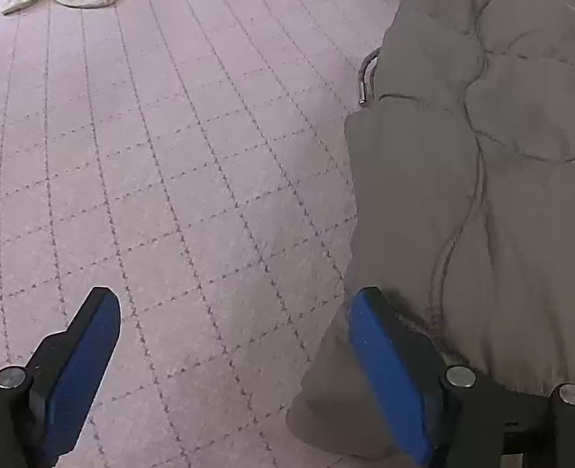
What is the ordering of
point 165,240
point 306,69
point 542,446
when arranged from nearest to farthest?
point 542,446, point 165,240, point 306,69

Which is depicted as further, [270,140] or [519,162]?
[270,140]

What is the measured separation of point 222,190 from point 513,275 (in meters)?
0.165

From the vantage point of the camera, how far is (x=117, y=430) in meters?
0.156

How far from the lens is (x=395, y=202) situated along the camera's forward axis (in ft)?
0.461

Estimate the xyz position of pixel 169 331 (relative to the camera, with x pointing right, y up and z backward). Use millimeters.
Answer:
(-55, -47, -185)

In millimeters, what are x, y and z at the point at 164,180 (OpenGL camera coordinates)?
(-72, 30, -231)

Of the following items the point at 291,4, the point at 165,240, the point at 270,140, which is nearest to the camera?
the point at 165,240

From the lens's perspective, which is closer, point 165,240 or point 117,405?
point 117,405

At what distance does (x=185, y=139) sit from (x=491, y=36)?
20.0 cm

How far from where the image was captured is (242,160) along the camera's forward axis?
0.808 ft

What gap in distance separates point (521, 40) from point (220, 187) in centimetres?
19.9

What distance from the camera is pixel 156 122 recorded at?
10.06 inches

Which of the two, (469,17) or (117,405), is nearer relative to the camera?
(117,405)

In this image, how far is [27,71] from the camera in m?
0.272

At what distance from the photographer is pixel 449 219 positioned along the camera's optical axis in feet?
0.429

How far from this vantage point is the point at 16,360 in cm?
16.2

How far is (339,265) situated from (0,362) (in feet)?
0.598

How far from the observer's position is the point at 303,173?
247 mm

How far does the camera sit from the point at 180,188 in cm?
23.0

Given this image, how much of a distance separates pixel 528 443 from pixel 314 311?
0.458 ft

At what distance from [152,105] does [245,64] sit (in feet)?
0.269

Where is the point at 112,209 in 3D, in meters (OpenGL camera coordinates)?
(-0.098, 0.012, -0.216)
